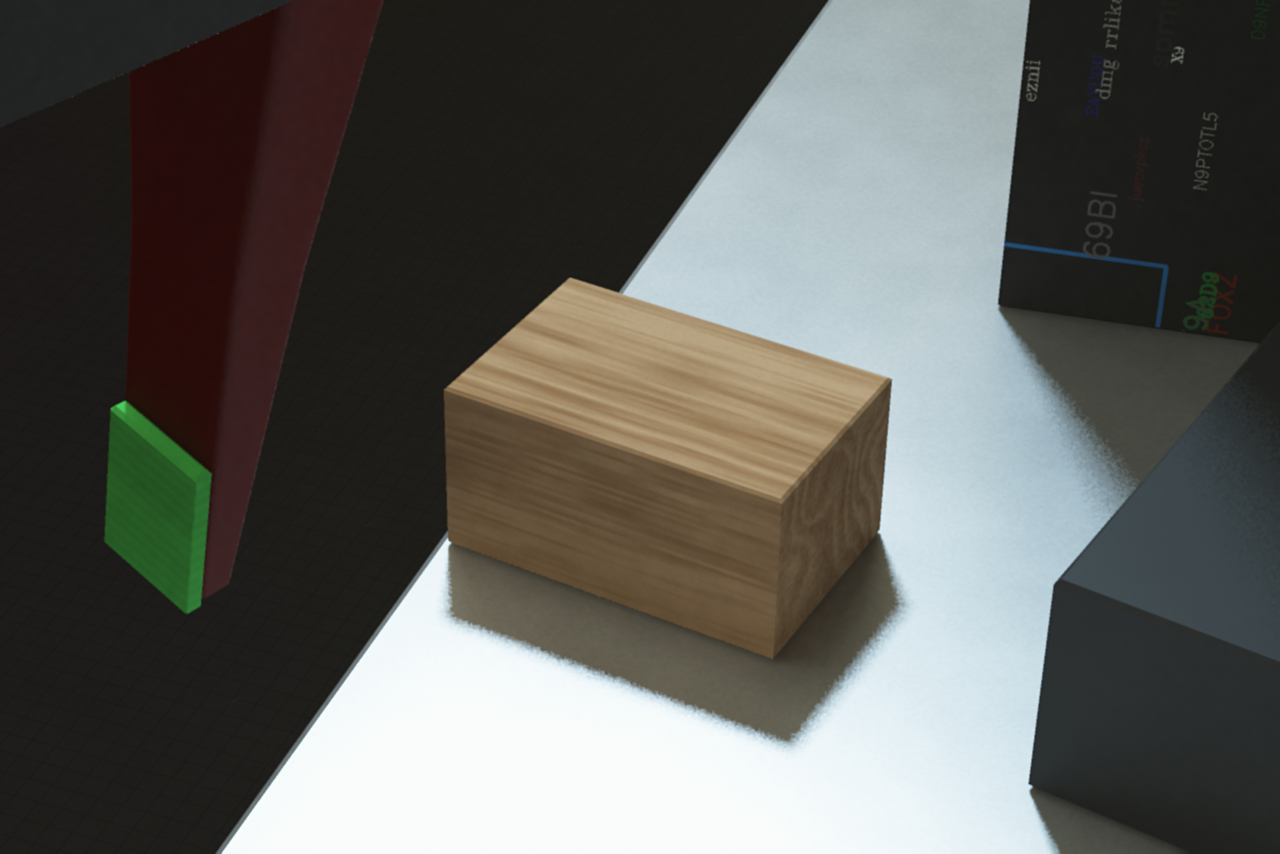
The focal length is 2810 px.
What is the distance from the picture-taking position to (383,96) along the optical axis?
2.227 meters

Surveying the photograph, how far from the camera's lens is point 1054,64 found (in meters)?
0.505

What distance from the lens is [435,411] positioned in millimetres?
1865

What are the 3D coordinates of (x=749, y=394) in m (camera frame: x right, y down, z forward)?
(0.018, -0.005, 0.453)

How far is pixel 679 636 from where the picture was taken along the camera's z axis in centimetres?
45.2

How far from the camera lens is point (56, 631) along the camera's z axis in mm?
1669

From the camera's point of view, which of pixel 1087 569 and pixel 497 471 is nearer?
pixel 1087 569

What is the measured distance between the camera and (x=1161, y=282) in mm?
524

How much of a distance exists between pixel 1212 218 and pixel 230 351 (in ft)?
0.895

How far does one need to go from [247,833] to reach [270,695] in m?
1.225

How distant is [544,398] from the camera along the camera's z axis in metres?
0.451

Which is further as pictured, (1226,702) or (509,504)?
(509,504)

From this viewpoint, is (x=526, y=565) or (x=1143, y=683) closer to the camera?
(x=1143, y=683)

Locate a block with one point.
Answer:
(667, 463)

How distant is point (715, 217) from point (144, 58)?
0.346 metres

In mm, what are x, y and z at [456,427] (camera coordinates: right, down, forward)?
(-30, 0, 457)

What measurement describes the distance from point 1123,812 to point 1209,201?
0.465 feet

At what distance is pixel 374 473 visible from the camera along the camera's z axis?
1806 mm
